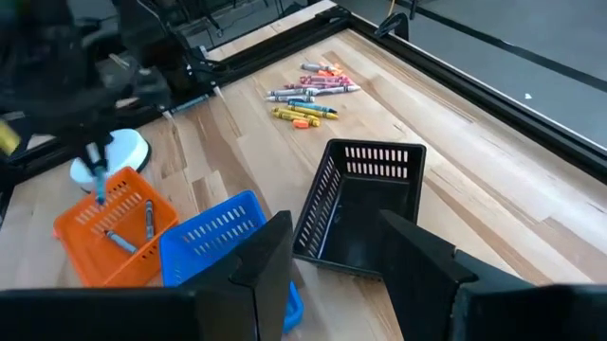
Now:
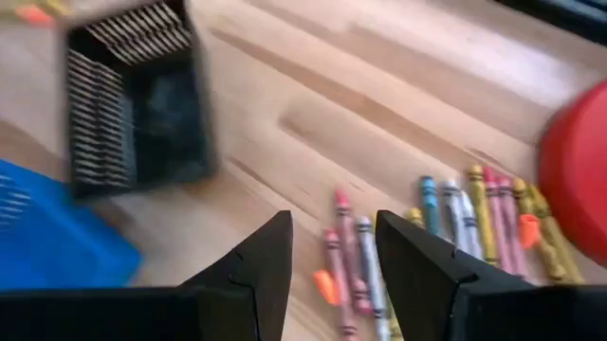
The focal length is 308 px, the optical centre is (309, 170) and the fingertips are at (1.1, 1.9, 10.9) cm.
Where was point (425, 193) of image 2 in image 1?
out of view
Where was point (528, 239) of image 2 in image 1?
out of view
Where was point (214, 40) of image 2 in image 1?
[425, 186]
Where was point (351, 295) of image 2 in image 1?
out of view
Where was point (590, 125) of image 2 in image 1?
out of view
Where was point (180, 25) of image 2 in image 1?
[406, 166]
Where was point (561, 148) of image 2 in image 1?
out of view
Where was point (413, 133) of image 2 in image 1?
out of view
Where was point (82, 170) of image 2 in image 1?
[302, 233]
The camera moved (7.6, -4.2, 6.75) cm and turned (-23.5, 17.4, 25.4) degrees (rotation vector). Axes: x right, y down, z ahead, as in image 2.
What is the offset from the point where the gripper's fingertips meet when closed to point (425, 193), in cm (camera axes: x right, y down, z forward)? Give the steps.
Same point in image 1: out of view, so can't triangulate
Estimated depth ≈ 23.1 cm
Right of the camera = (x - centre x) × depth / focal length = (425 - 309) × 23.1 / 308 = 8.7 cm
Down from the camera = (y - centre y) × depth / focal length = (193 - 170) × 23.1 / 308 = 1.7 cm
From the fingertips = (right, down, depth) - fingertips = (8.7, 1.7, 23.1) - (1.1, 1.9, 10.9) = (7.6, -0.2, 12.2) cm
Would closing now pinch that exact spot? no
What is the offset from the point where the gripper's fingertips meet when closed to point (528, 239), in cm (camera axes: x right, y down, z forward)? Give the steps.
Same point in image 1: out of view, so can't triangulate
Estimated depth ≈ 21.2 cm
Right of the camera ≈ 15.3 cm
Down from the camera ≈ 4.8 cm
From the fingertips = (right, down, depth) - fingertips = (15.3, 4.8, 21.2) - (1.1, 1.9, 10.9) = (14.2, 2.9, 10.3) cm
Would closing now pinch that exact spot? no
